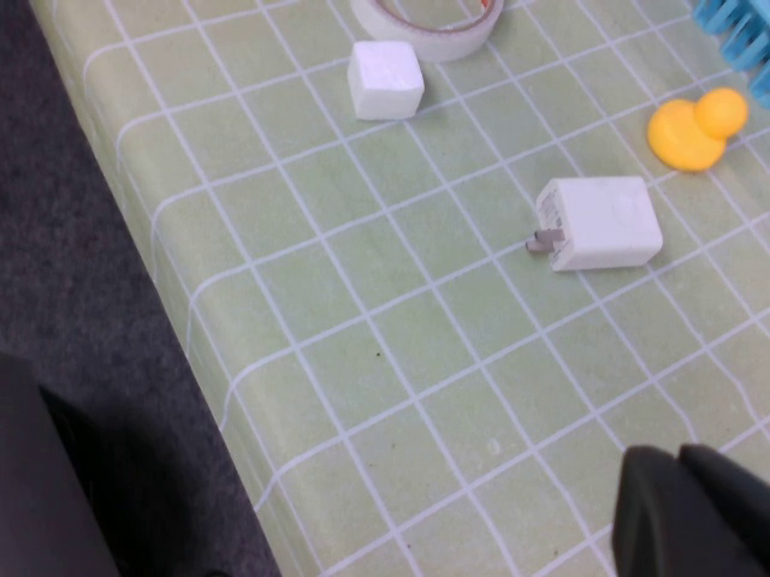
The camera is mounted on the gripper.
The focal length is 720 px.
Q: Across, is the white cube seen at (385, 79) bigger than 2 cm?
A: yes
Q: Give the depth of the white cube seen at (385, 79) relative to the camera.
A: 38.0 cm
